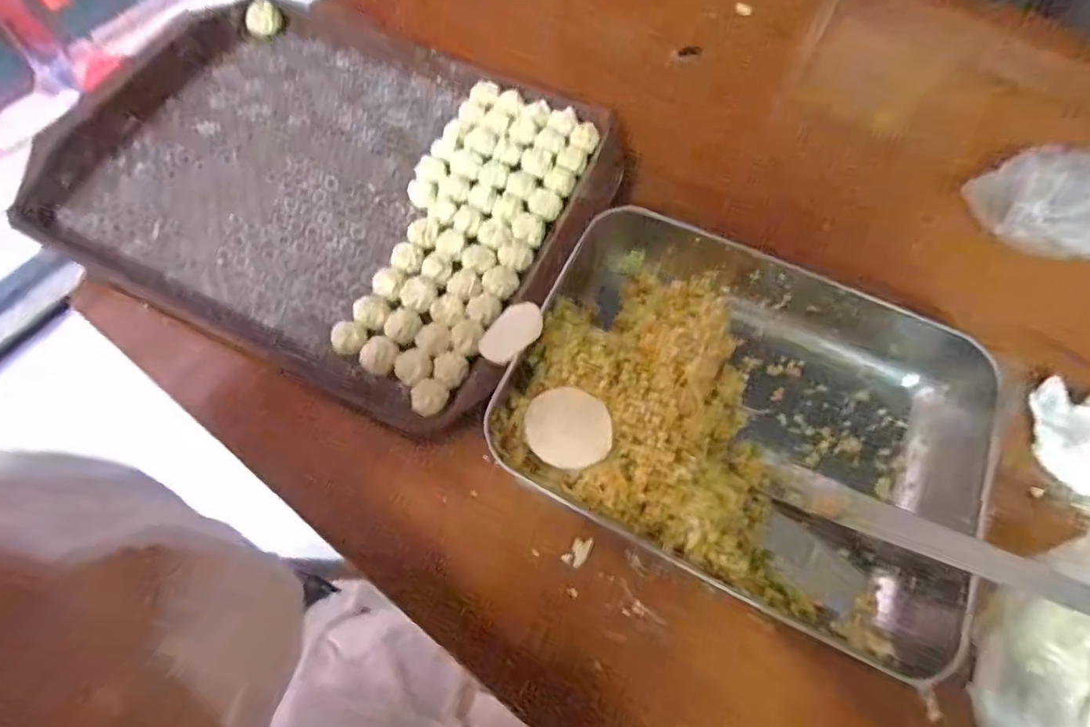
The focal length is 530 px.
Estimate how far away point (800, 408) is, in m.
0.29
